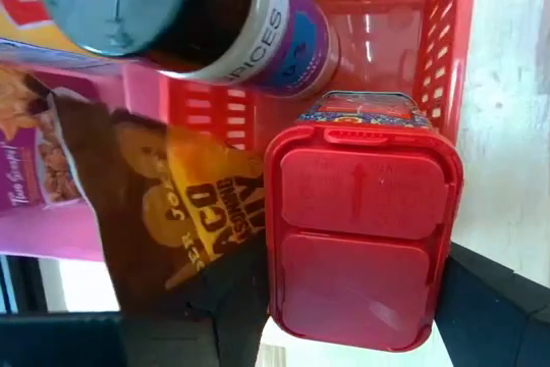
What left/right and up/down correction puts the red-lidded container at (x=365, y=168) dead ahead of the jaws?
Right by 1 millimeter and up by 33 millimeters.
